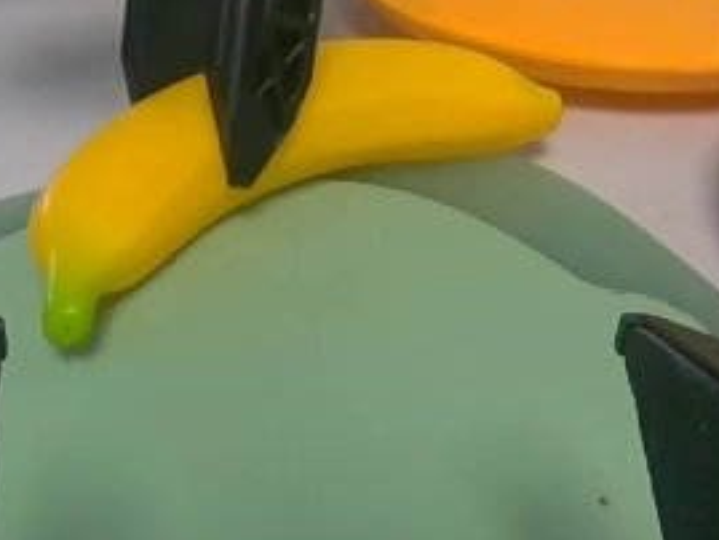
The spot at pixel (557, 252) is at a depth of 267 mm.
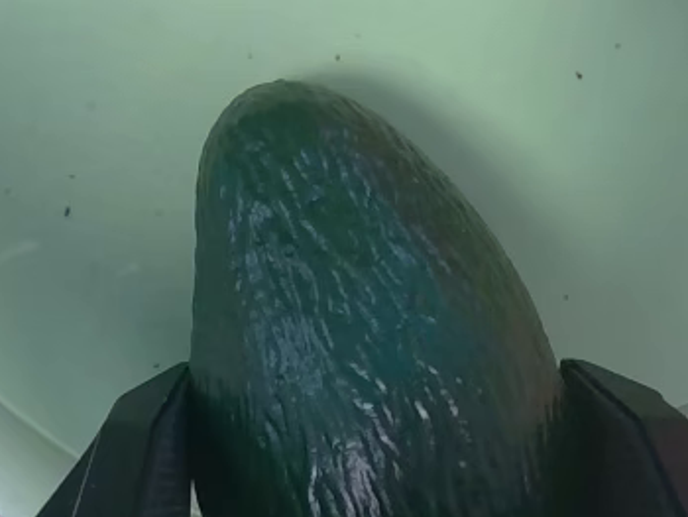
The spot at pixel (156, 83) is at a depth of 135 mm.
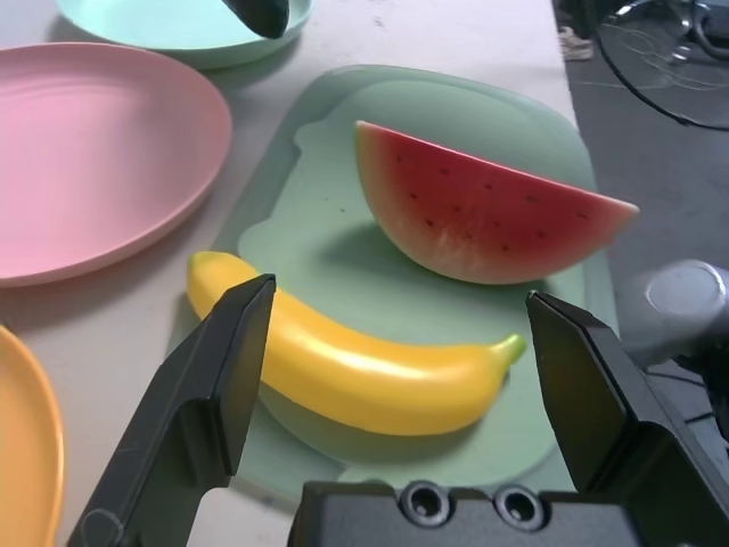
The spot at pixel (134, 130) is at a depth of 285 mm.
